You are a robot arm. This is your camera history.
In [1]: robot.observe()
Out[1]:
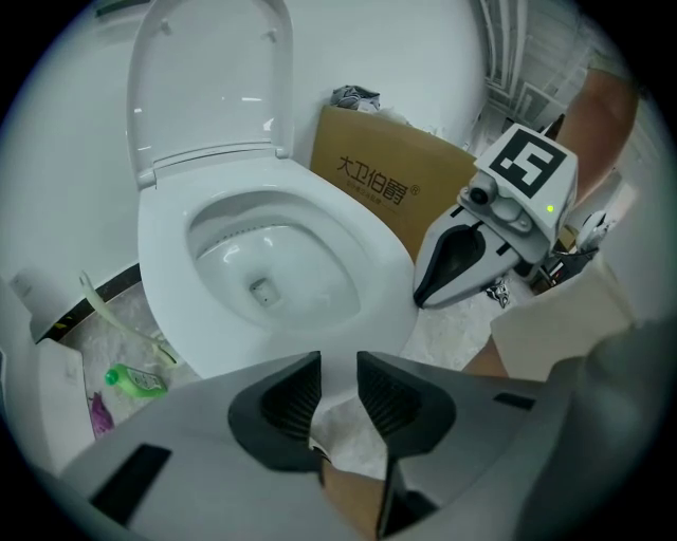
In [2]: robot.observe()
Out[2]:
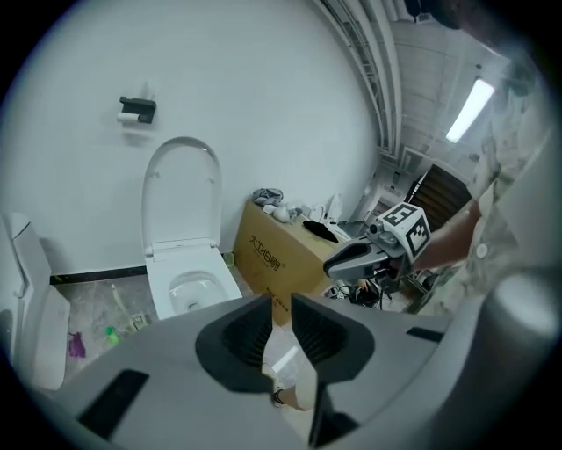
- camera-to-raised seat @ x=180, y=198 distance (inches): 21.2
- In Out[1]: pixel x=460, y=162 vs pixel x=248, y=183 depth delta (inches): 3.0
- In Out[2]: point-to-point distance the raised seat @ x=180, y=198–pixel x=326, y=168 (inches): 64.3
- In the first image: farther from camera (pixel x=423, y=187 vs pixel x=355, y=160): pixel x=355, y=160
